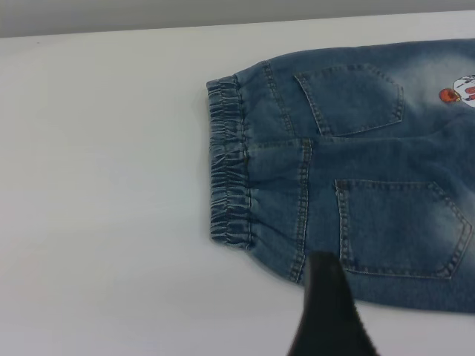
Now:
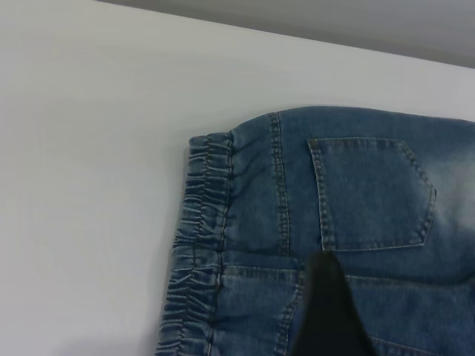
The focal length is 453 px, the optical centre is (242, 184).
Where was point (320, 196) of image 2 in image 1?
[312, 104]
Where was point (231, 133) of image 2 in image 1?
[235, 74]
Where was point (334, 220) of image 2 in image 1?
[326, 117]
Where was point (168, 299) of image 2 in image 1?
[212, 176]
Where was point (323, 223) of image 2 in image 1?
[318, 120]
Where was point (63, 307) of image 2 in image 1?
[140, 198]
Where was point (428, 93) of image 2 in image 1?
[381, 34]
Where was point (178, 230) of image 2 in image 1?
[211, 138]
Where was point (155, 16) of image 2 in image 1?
[166, 30]
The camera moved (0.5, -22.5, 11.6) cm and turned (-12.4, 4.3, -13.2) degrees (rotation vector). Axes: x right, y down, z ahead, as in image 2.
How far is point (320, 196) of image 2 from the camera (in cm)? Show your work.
Match in image 1: (312, 104)
Lens distortion: small
With the camera's turn undone = (312, 104) rotated by (12.4, -4.3, 13.2) degrees = (310, 15)
Disparity in y = 15 - 196 = -181 px
Pixels from centre = 15 - 184 = -169 px
Depth = (focal length * move down - pixels from centre * move ahead) / disparity = (453 * (-22.5) - (-169) * 11.6) / (-181) = (-10192.5 - (-1960.4)) / (-181) = -8232.1 / (-181) = 45.5 cm
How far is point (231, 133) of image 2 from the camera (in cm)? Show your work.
Match in image 1: (235, 74)
Lens distortion: small
With the camera's turn undone = (235, 74) rotated by (12.4, -4.3, 13.2) degrees = (239, -40)
Disparity in y = -40 - 133 = -173 px
Pixels from centre = -40 - 184 = -224 px
Depth = (focal length * move down - pixels from centre * move ahead) / disparity = (453 * (-22.5) - (-224) * 11.6) / (-173) = (-10192.5 - (-2598.4)) / (-173) = -7594.1 / (-173) = 43.9 cm
